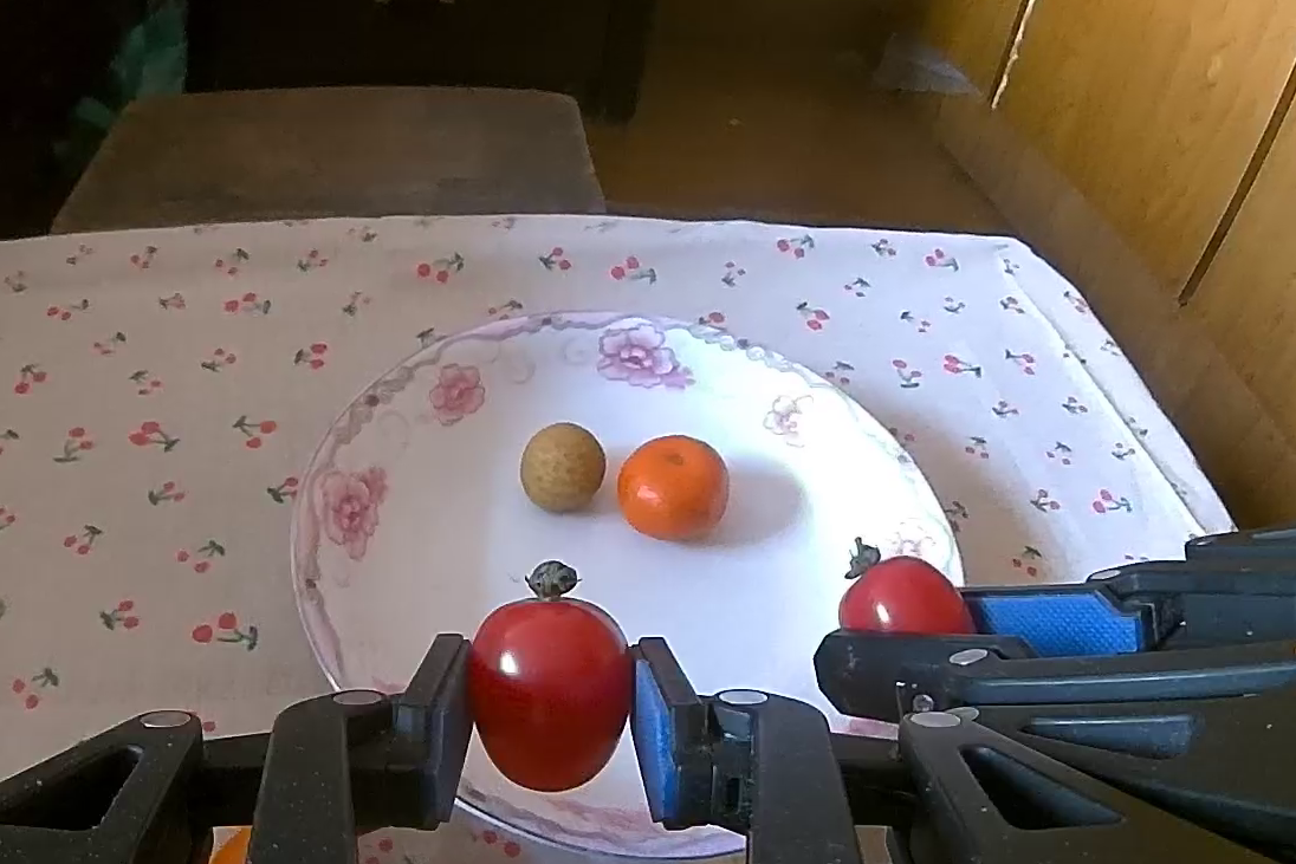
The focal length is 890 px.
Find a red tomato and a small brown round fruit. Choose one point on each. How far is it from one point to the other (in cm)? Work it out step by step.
Red tomato: at (549, 697), depth ≈ 13.7 cm
Small brown round fruit: at (561, 463), depth ≈ 25.9 cm
Difference across the image ≈ 3.6 cm
Depth difference = 25.9 - 13.7 = 12.2 cm
Distance = √(difference across the image² + depth difference²) = √(3.6² + 12.2²) = 12.7 cm
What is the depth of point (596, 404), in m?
0.29
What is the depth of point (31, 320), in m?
0.32
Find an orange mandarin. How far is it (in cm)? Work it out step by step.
Location: (673, 487)
Opposite edges: (615, 489), (729, 489)
Size in pixels = 729 - 615 = 114 px
Actual size ≈ 3.3 cm
Distance = focal length × actual size / size in pixels = 890 × 3.3 / 114 = 25.8 cm
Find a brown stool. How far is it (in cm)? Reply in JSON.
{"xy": [328, 154], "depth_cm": 43.0}
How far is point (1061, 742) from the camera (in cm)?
9.7
